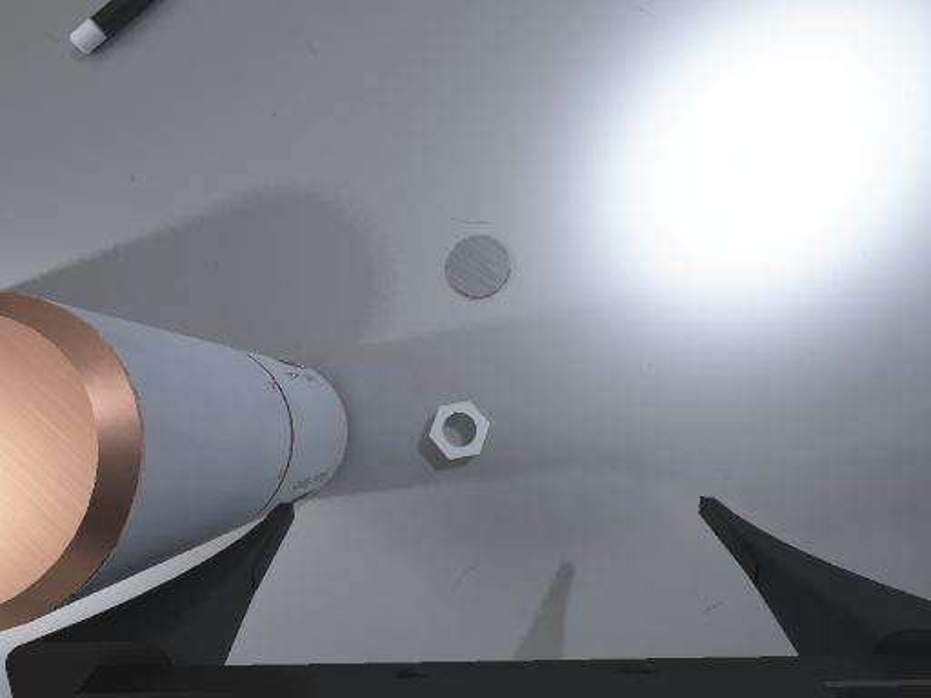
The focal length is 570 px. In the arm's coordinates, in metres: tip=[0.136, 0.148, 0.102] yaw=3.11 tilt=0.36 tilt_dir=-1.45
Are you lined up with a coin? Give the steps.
Coin: at (479, 266)
Going straight down, the gripper lands at: (495, 481)
Gap right in the image: about -0.006 m
Gap up in the image: about 0.081 m
Image right, in the arm's axes = (cos(yaw), sin(yaw)) = (cos(3.11), sin(3.11)) = (-1.000, 0.032)
Image up, in the arm's axes = (-sin(yaw), cos(yaw)) = (-0.032, -1.000)
Move = gap right * image right + gap up * image up = -0.006 * (-1.000, 0.032) + 0.081 * (-0.032, -1.000) = (0.003, -0.081) m
Goal = tip + move = (0.136, 0.148) + (0.003, -0.081) = (0.139, 0.067) m
Length of the move = sqrt(0.003^2 + (-0.081)^2) = 0.081 m
Lined up (within 0.02 m)? 0.081 >= 0.02, so no
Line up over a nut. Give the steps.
Nut: at (446, 442)
Going straight down, the gripper lands at: (495, 481)
Gap right in the image: about -0.017 m
Gap up in the image: about 0.014 m
Image right, in the arm's axes = (cos(yaw), sin(yaw)) = (cos(3.11), sin(3.11)) = (-1.000, 0.032)
Image up, in the arm's axes = (-sin(yaw), cos(yaw)) = (-0.032, -1.000)
Move = gap right * image right + gap up * image up = -0.017 * (-1.000, 0.032) + 0.014 * (-0.032, -1.000) = (0.017, -0.015) m
Goal = tip + move = (0.136, 0.148) + (0.017, -0.015) = (0.153, 0.133) m
Length of the move = sqrt(0.017^2 + (-0.015)^2) = 0.023 m
Lined up to begin with (within 0.02 m)? 0.023 >= 0.02, so no
